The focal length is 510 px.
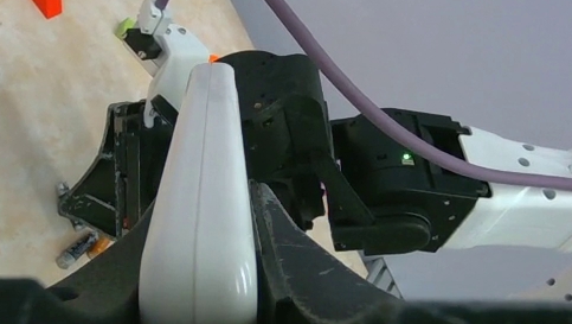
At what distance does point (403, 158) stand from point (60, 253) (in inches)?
10.68

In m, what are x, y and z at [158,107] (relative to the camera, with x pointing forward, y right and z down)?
(0.343, -0.089, -0.037)

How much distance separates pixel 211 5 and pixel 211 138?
713 mm

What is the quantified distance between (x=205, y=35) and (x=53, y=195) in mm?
387

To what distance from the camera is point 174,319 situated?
7.3 centimetres

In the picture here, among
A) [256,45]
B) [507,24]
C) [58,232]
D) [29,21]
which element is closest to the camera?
[58,232]

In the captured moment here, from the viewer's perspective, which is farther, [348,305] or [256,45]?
[256,45]

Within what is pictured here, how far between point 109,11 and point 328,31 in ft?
1.310

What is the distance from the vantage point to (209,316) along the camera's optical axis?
0.241 ft

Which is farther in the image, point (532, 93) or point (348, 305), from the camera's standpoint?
point (532, 93)

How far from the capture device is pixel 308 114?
0.268 meters

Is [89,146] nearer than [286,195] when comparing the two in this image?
No

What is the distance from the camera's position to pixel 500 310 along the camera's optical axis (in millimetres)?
41

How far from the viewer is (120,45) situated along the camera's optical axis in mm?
554

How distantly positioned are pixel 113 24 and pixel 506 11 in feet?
1.775

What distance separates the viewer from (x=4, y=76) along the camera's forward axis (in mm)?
407

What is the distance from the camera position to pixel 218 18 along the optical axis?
2.549 ft

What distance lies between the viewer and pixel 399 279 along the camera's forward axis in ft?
3.004

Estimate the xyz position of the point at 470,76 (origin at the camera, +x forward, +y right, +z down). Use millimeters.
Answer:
(786, 267, -127)

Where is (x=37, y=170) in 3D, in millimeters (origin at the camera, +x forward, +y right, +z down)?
(402, -207, 8)

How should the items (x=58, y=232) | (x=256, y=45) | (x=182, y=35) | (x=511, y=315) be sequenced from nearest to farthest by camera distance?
(x=511, y=315)
(x=182, y=35)
(x=58, y=232)
(x=256, y=45)

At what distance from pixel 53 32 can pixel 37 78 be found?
0.214 ft

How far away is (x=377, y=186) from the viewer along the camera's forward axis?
0.965 ft
